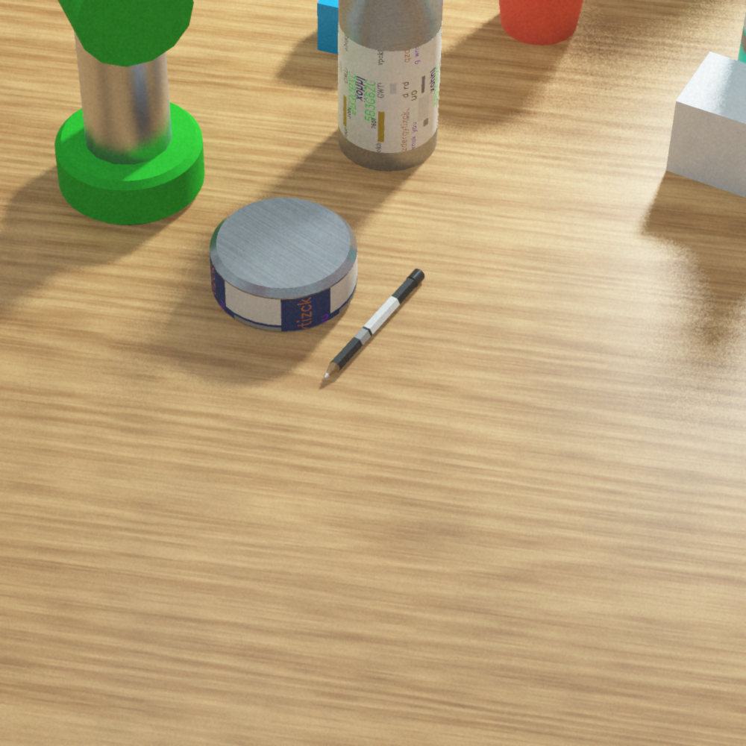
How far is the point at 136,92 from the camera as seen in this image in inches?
49.27

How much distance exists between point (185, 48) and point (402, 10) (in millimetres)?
216

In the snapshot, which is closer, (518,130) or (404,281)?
(404,281)

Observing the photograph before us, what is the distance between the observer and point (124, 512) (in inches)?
45.10

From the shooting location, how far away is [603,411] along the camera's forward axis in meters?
1.20

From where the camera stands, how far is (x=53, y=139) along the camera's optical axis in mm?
1357

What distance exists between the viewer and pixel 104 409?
119.7cm

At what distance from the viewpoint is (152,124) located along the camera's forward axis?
127.4 centimetres

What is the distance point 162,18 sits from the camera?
1208 millimetres

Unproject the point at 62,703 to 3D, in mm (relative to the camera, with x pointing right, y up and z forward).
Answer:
(-152, -162, 1060)

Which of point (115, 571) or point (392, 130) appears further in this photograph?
point (392, 130)

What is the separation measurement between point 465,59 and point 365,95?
0.459 ft

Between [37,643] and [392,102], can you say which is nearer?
[37,643]

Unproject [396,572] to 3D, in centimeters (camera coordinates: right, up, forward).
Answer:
(1.2, -10.3, 112.0)

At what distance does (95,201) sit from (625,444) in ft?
1.15

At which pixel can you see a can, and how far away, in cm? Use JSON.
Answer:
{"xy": [283, 265], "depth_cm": 122.9}

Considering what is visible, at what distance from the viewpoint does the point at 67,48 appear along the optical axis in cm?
142.2

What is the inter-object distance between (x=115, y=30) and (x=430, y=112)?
21.9 cm
